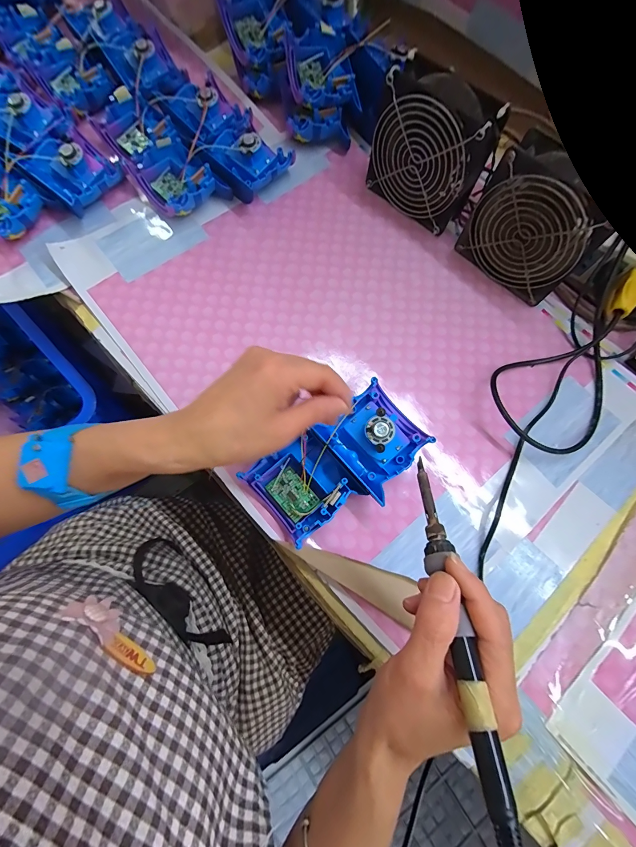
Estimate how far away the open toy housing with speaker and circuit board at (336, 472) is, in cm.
30.7
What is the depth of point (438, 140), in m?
0.347
